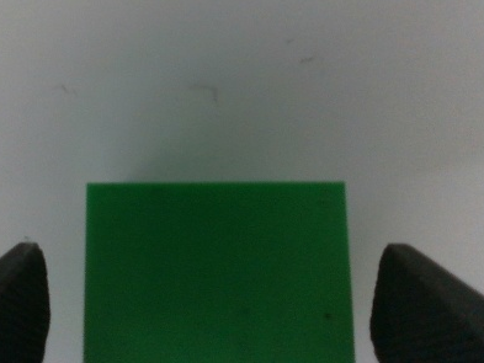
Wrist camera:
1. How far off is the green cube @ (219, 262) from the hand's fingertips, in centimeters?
0.6 cm.
